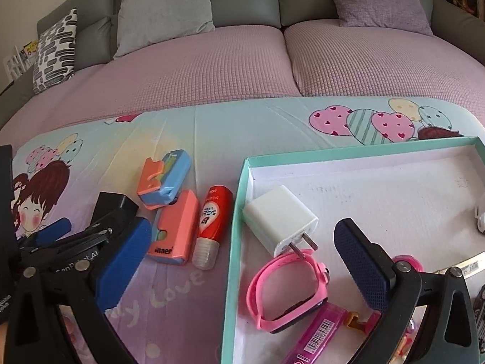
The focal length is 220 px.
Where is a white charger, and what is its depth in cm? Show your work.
Location: (277, 217)
Edge pixels: (261, 243), (306, 206)
Size in the image = sqrt((306 - 261)^2 + (243 - 206)^2) = 58 px
Real size ≈ 4.2 cm
Depth = focal length * real size / size in the image = 220 * 4.2 / 58 = 15.9 cm
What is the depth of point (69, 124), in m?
0.431
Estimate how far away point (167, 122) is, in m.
0.313
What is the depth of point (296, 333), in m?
0.114
